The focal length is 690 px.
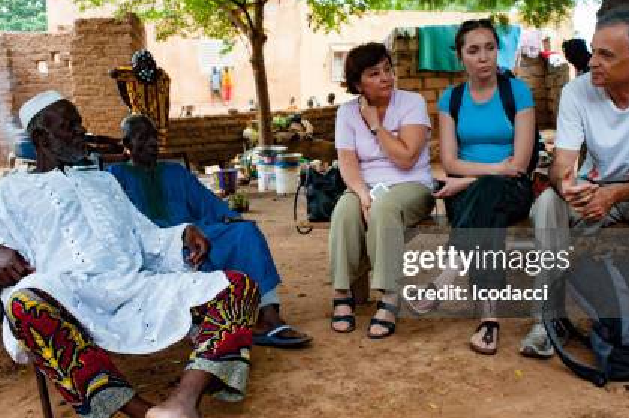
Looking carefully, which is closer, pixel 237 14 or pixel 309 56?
pixel 237 14

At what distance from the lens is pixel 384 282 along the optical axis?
356 cm

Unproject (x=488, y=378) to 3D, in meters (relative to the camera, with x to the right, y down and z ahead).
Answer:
(0.76, 0.73, 3.05)

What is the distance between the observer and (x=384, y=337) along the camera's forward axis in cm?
358

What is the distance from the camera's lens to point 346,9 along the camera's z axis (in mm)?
13088

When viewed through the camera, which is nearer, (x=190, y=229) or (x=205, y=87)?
(x=190, y=229)

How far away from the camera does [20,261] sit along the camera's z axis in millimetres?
2669

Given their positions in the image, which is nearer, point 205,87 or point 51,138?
point 51,138

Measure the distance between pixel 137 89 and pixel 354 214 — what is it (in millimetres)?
2200

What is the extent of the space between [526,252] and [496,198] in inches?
15.2

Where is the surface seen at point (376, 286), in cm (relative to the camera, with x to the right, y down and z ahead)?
(32, 40, 357)

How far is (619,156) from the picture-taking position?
327 centimetres

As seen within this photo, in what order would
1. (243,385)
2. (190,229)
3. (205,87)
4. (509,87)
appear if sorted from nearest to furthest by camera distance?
(243,385), (190,229), (509,87), (205,87)

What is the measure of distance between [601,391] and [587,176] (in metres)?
1.09

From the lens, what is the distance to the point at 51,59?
54.3 ft

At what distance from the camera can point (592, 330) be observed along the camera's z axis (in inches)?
125

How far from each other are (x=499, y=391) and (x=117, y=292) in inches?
63.4

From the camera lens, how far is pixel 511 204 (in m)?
3.46

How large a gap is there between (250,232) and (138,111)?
199cm

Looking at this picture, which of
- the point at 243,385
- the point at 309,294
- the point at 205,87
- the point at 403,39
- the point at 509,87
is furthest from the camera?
the point at 205,87

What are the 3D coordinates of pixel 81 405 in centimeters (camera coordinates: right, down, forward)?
(-80, 67, 239)

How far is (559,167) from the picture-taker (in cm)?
328

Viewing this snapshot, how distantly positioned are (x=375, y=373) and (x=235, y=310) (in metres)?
0.84
